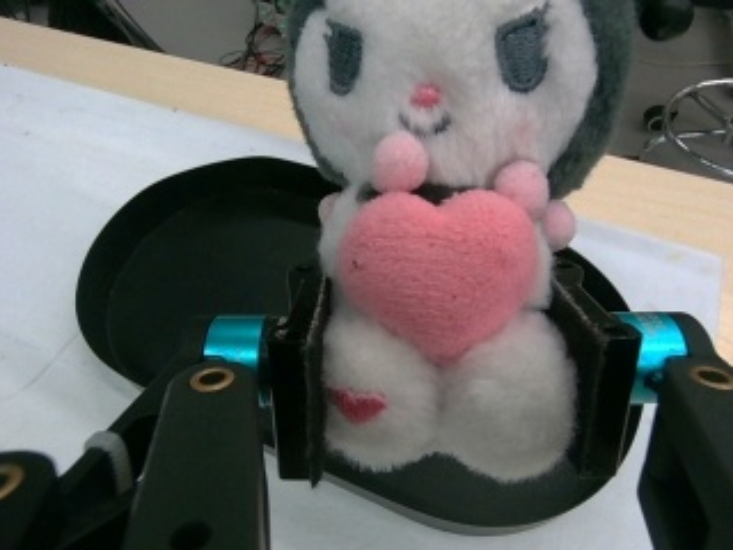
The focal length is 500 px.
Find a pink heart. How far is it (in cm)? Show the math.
Position in the image: (436, 262)
Endpoints: (366, 204), (513, 310)
Span in the image = sqrt((513 - 366)^2 + (310 - 204)^2) = 181 px
Physical span ≈ 2.9 cm
Distance = focal length * physical span / span in the image = 500 * 2.9 / 181 = 8.0 cm
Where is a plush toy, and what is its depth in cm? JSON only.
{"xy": [456, 95], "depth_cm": 8.0}
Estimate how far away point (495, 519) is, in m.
0.20
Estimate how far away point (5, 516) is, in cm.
4.9
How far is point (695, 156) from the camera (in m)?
1.10
